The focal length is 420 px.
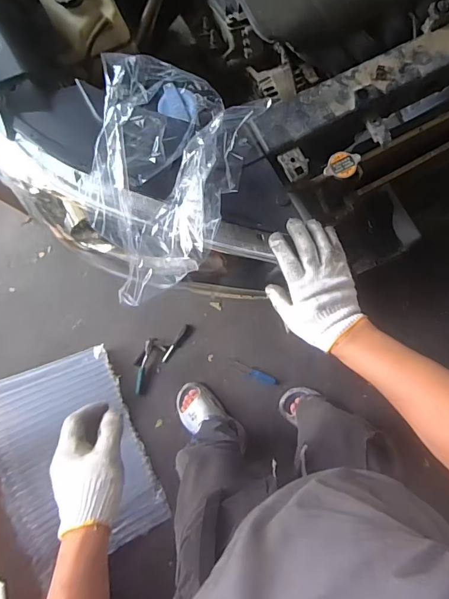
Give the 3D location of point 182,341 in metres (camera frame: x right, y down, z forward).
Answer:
(-0.133, 0.131, 1.611)

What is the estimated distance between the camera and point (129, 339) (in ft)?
5.282

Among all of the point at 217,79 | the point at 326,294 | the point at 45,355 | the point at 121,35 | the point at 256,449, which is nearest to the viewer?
the point at 326,294

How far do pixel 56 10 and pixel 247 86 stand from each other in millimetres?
377

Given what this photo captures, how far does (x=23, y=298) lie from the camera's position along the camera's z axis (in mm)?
1742

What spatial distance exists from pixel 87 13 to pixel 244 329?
1.131m

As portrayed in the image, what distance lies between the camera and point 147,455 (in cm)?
161.8

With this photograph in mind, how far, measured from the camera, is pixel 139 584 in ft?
5.190

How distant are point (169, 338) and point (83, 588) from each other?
1.088 meters

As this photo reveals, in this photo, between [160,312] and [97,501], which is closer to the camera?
[97,501]

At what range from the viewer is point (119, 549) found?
1556mm

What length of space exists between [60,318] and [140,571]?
0.901 m

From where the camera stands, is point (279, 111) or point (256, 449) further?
point (256, 449)

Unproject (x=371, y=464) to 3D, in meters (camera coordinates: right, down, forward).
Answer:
(0.236, 0.250, 0.671)

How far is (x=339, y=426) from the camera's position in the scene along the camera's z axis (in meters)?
0.788

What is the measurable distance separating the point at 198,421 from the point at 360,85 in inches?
47.84

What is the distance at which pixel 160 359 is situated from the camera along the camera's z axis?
63.79 inches

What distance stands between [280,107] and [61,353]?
4.571 feet

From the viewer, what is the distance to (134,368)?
1.609m

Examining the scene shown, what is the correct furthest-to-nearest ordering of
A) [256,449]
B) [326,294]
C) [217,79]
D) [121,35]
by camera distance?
[256,449] > [217,79] > [121,35] > [326,294]

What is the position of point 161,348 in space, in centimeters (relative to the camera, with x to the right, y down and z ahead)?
(-20.7, 15.6, 161.1)

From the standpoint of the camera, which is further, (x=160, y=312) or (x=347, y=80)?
(x=160, y=312)

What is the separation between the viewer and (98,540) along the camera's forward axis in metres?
0.554
